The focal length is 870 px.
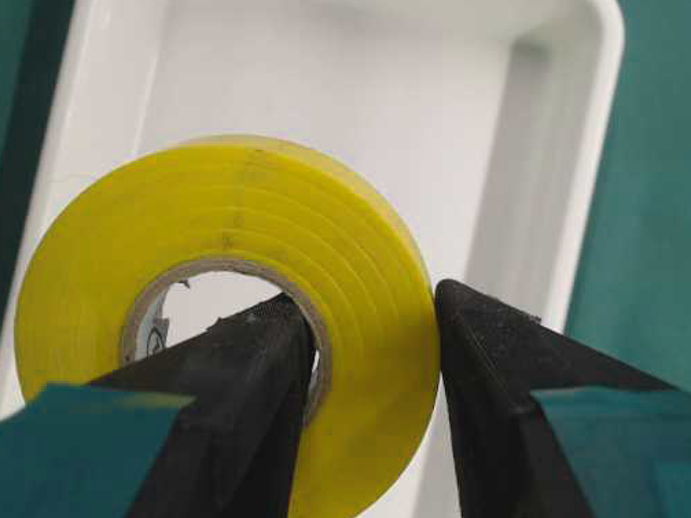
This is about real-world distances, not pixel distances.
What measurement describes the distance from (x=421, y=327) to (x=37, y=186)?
269mm

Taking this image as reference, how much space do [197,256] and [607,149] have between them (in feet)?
0.996

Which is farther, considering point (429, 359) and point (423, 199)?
point (423, 199)

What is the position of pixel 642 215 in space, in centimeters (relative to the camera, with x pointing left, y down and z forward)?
(-13.6, -2.0, 40.4)

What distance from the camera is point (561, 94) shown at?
393mm

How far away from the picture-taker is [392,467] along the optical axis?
0.153 m

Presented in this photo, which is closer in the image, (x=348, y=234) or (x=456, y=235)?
(x=348, y=234)

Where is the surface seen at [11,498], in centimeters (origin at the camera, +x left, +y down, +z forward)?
(3.0, 2.1, 7.8)

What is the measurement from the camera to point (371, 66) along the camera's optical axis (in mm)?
414

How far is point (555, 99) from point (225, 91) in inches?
5.97

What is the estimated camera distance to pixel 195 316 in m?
0.392

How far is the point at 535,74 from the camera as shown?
16.11 inches

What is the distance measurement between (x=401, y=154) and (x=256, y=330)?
28.5 centimetres

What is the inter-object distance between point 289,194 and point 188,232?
0.018 meters

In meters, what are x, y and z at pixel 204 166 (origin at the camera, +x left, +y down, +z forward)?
(0.023, -0.015, 0.143)

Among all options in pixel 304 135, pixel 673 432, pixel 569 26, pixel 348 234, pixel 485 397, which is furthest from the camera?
pixel 304 135

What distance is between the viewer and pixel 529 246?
0.390m

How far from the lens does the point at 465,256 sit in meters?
0.406

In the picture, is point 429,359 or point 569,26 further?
point 569,26

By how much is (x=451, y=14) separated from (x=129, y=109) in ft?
0.505

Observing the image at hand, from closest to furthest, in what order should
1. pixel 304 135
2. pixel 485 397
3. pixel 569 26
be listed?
pixel 485 397 < pixel 569 26 < pixel 304 135

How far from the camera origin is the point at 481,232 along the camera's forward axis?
0.406 metres

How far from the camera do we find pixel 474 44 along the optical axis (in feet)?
1.350
